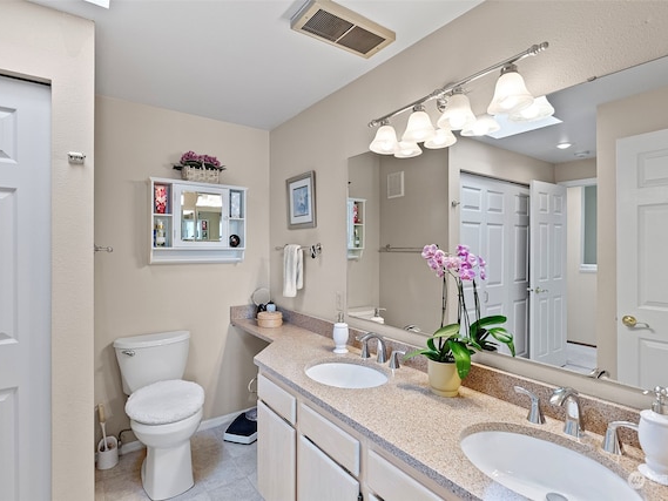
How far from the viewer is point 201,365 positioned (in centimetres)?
273

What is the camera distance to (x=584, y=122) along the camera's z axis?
3.86 ft

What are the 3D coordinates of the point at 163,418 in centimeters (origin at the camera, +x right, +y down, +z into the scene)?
(-91, 90, 190)

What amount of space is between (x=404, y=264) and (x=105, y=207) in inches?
78.6

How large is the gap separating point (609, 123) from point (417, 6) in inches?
35.4

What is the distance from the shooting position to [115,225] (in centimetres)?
241

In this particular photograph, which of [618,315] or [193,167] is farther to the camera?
[193,167]

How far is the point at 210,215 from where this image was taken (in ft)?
8.67

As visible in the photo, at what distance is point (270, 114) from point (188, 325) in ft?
5.57

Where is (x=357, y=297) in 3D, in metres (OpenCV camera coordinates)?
(0.14, 0.28, 2.14)

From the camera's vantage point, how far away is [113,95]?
7.74 ft

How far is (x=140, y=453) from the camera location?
7.96ft

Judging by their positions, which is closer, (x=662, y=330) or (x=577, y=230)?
(x=662, y=330)

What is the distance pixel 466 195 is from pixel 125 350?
221 centimetres

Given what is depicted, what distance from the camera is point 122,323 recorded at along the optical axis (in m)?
2.42

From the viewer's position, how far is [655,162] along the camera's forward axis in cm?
101

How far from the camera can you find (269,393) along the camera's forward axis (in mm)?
1743

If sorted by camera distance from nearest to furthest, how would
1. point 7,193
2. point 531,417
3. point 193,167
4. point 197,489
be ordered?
point 531,417 → point 7,193 → point 197,489 → point 193,167

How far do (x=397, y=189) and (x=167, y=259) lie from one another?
5.60ft

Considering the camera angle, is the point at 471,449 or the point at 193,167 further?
the point at 193,167

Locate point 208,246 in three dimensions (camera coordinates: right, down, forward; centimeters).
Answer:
(-93, -3, 263)

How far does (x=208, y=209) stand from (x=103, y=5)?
1351 millimetres

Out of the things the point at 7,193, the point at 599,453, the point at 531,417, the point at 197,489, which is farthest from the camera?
the point at 197,489
